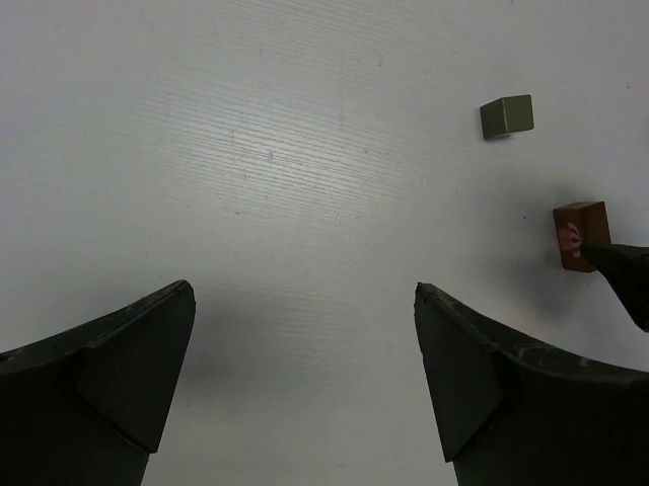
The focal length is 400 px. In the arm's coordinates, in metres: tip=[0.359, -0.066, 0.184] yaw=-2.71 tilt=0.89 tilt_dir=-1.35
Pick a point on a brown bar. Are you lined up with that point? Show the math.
Brown bar: pixel (582, 236)
Spot straight below the gripper: (256, 263)
Error right in the image ≈ 0.283 m
Error up in the image ≈ 0.023 m
Image right, in the arm's axes = (cos(yaw), sin(yaw)) = (cos(-2.71), sin(-2.71)) = (-0.908, -0.418)
Image up, in the arm's axes = (-sin(yaw), cos(yaw)) = (0.418, -0.908)
Move = error right * image right + error up * image up = 0.283 * (-0.908, -0.418) + 0.023 * (0.418, -0.908) = (-0.247, -0.139) m
Target = tip + move = (0.359, -0.066) + (-0.247, -0.139) = (0.112, -0.205) m
Distance to move = sqrt((-0.247)^2 + (-0.139)^2) = 0.283 m
Lined up (within 0.02 m)? 0.283 >= 0.02, so no
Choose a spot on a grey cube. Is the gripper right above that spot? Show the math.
Grey cube: pixel (507, 116)
Spot straight below the gripper: (256, 263)
Error right in the image ≈ 0.201 m
Error up in the image ≈ 0.120 m
Image right, in the arm's axes = (cos(yaw), sin(yaw)) = (cos(-2.71), sin(-2.71)) = (-0.908, -0.418)
Image up, in the arm's axes = (-sin(yaw), cos(yaw)) = (0.418, -0.908)
Move = error right * image right + error up * image up = 0.201 * (-0.908, -0.418) + 0.120 * (0.418, -0.908) = (-0.132, -0.193) m
Target = tip + move = (0.359, -0.066) + (-0.132, -0.193) = (0.227, -0.259) m
Distance to move = sqrt((-0.132)^2 + (-0.193)^2) = 0.234 m
Lined up (within 0.02 m)? 0.234 >= 0.02, so no
